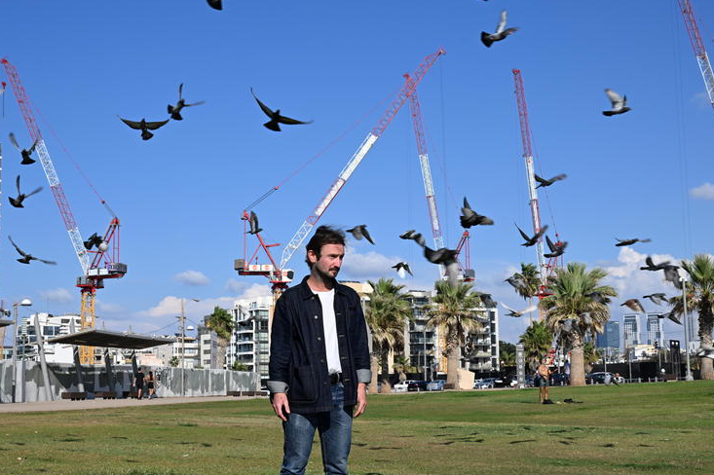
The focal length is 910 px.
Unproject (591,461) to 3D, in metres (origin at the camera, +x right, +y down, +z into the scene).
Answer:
(3.07, 2.94, 11.77)

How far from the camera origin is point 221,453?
1318cm

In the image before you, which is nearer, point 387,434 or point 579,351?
point 387,434

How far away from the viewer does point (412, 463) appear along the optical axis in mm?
11604

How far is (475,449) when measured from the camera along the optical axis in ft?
45.9

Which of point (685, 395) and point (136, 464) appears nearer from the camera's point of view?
point (136, 464)

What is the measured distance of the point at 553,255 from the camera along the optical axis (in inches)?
1311

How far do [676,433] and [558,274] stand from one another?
202 feet

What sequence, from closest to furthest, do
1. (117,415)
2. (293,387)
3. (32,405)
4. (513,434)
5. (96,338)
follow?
(293,387) < (513,434) < (117,415) < (32,405) < (96,338)

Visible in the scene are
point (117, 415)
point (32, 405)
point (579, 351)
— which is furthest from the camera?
point (579, 351)

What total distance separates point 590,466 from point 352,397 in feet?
20.2

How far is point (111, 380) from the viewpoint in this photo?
6026 cm

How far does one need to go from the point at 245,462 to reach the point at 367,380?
585cm

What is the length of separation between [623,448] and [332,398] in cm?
903

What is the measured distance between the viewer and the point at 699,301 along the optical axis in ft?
224

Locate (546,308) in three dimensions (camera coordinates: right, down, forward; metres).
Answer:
(16.15, 6.01, 76.96)

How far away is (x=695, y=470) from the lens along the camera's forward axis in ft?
34.5

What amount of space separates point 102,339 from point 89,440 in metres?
40.8

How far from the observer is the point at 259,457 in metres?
12.4

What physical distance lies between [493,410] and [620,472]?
21.4 meters

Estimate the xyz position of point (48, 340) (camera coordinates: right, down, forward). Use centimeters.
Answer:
(-1749, 583, 5122)

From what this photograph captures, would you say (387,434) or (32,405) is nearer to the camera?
(387,434)

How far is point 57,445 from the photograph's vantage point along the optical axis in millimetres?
14291
